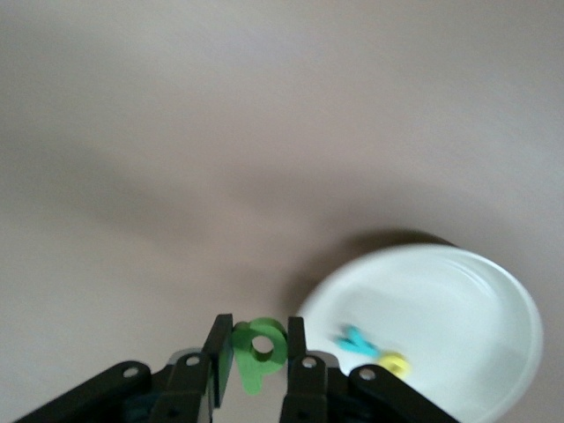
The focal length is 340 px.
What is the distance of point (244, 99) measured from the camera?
0.787 ft

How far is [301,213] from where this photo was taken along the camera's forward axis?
26.6 centimetres

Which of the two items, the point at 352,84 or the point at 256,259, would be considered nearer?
the point at 352,84

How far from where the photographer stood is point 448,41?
8.92 inches

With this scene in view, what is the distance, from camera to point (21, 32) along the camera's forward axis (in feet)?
0.750

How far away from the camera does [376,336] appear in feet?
0.965

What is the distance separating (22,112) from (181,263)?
16.0 centimetres

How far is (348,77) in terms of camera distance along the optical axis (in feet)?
0.769

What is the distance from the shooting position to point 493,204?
0.262 m

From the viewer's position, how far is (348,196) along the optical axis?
0.261m

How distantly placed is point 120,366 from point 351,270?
0.177 meters

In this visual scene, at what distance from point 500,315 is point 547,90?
0.175 meters

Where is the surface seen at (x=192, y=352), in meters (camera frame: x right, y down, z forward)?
(-0.033, 0.051, 0.123)

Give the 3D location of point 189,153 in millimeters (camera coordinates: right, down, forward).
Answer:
(-70, -44, 253)

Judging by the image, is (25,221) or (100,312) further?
(100,312)

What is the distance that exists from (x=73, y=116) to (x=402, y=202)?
25.2cm

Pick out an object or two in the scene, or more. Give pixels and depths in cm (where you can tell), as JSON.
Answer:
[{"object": "beige plate", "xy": [466, 299], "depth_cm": 28.0}, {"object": "green letter", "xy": [261, 351], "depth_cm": 16.3}, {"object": "yellow letter", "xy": [394, 364]}]

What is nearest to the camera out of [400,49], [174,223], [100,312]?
[400,49]
